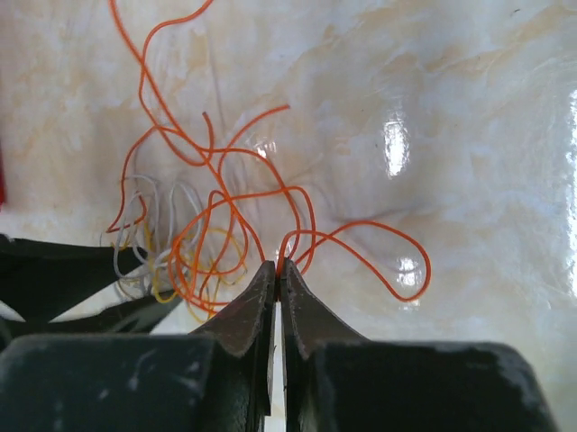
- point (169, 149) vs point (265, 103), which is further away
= point (169, 149)
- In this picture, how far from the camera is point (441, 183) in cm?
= 15.5
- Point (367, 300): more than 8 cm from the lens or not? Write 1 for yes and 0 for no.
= 1
